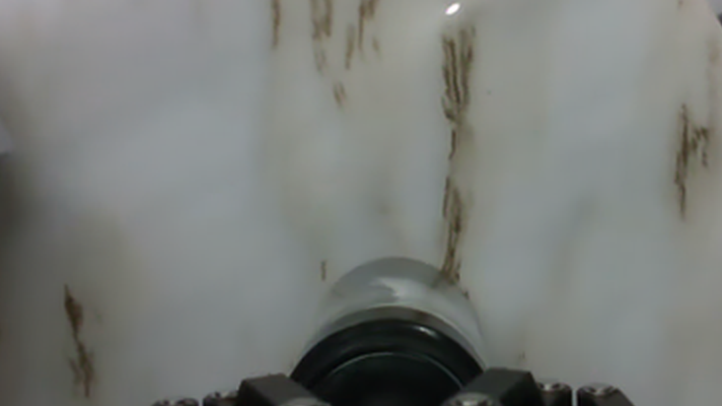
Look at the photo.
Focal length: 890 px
[request] How far is point [474, 168] from me, looking through this camera?
[reply] 353 mm.
[request] How far is point [277, 160] from where the picture was taken?
[reply] 358 mm.
[request] Estimate, in the real 3D scene, the distance from point [277, 160] to point [509, 24].
[reply] 107 mm
[request] Estimate the distance between the camera and point [219, 292].
[reply] Depth: 365 mm.
